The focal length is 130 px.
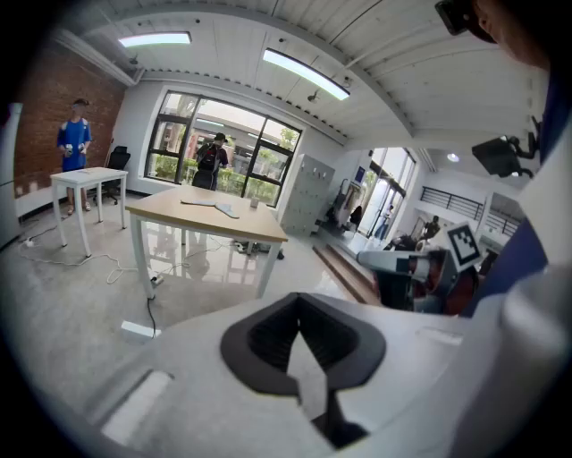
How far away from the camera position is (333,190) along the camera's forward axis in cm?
368.2

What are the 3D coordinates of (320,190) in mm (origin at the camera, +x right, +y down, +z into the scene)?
(712, -870, 3095)

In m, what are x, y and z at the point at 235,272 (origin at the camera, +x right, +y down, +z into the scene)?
(-0.623, 0.520, 1.415)

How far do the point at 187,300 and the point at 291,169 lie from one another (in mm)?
3178

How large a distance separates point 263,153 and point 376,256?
3.51 meters

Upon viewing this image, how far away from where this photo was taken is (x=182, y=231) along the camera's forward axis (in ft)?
4.85

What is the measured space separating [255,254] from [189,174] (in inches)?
103.83

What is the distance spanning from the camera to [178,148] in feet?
7.49

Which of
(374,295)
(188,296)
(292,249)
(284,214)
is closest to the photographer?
(188,296)

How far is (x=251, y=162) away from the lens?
118.61 inches

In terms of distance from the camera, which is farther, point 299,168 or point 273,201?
point 273,201

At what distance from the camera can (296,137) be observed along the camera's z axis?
3095 mm

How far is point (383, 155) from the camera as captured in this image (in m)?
4.03

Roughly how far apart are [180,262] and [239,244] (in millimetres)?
863

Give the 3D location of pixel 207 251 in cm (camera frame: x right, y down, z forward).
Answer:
(-106.2, 32.5, 155.1)

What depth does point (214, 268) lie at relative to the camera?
1.33 m

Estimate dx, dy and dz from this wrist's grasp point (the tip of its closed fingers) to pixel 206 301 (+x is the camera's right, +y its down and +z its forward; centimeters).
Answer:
(-70.9, 58.0, 82.4)

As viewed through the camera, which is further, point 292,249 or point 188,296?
point 292,249

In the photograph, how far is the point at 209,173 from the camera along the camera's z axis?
1831 mm

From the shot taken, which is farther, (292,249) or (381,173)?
(381,173)

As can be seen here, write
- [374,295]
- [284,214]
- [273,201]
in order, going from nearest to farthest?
[374,295] < [284,214] < [273,201]

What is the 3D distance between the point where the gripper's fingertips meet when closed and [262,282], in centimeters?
94.8

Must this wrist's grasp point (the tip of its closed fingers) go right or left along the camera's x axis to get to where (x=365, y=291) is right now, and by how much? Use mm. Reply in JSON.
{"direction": "right", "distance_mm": 1079}

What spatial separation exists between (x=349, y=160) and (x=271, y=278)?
3.74m

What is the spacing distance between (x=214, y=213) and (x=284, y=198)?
2.47 meters

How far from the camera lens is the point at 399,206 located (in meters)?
5.32

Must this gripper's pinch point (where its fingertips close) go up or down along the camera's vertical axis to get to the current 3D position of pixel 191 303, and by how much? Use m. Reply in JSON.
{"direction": "down", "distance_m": 0.571}
